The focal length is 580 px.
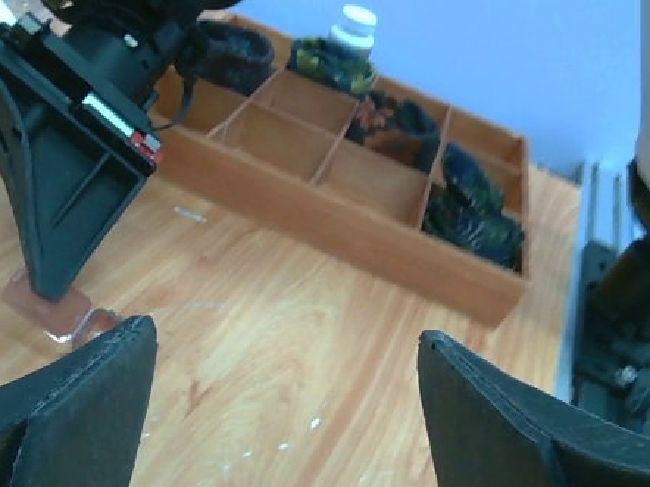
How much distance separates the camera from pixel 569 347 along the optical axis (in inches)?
18.20

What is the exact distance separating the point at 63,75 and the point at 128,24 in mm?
56

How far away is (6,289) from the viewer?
10.81 inches

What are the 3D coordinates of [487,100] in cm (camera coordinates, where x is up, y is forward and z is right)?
(18.8, 77.8, 21.3)

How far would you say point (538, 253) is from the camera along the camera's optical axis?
55.3 centimetres

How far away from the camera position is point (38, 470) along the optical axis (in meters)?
0.08

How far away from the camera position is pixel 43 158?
27.6 centimetres

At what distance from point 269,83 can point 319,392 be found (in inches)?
11.99

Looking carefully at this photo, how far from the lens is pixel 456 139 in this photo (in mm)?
626

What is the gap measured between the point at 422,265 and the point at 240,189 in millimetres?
147

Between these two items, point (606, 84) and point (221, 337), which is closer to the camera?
point (221, 337)

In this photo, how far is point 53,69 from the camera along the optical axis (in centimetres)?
27.9

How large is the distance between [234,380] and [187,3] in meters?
0.21

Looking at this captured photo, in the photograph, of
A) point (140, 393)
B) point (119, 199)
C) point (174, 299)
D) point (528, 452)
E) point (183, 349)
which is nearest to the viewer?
point (528, 452)

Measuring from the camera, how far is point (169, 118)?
0.51m

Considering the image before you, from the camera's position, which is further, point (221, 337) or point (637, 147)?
point (637, 147)

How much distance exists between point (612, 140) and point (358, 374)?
55.0 cm

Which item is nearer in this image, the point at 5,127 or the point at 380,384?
the point at 5,127

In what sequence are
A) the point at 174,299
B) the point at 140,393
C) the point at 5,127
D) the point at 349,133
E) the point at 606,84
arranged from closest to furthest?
the point at 140,393, the point at 5,127, the point at 174,299, the point at 349,133, the point at 606,84

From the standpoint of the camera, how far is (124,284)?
0.36 metres

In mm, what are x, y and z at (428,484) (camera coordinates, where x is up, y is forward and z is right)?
(-137, 325, 59)

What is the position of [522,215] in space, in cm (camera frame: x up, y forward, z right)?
(2.3, 49.3, 16.5)

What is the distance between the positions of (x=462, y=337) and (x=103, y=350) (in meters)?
0.35
